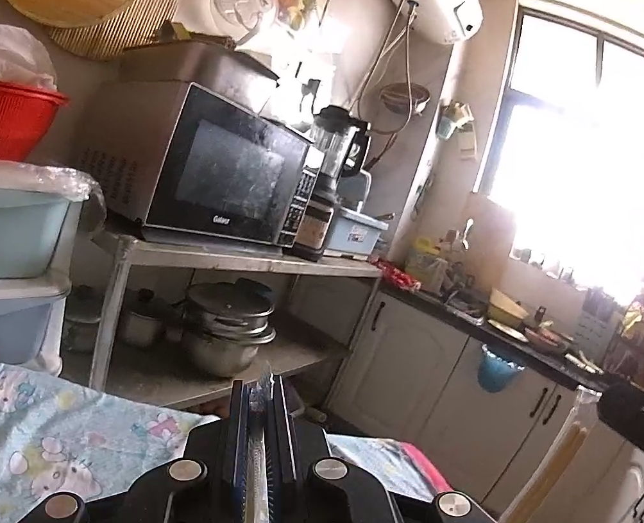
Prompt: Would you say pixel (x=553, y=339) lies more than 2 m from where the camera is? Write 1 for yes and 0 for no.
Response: 0

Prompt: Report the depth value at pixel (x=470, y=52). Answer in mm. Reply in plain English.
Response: Looking through the camera, pixel (x=470, y=52) is about 1945 mm away.

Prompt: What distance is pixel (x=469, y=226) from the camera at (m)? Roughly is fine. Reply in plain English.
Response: The range from the camera to pixel (x=469, y=226) is 1.69 m.

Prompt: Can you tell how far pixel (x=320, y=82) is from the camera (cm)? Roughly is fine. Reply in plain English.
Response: In this image, the depth of pixel (x=320, y=82) is roughly 142 cm.

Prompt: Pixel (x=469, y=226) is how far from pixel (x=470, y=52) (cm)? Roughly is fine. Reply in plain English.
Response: The direct distance between pixel (x=470, y=52) and pixel (x=469, y=226) works out to 109 cm.

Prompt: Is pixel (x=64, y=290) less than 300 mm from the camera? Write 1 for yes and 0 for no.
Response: 0

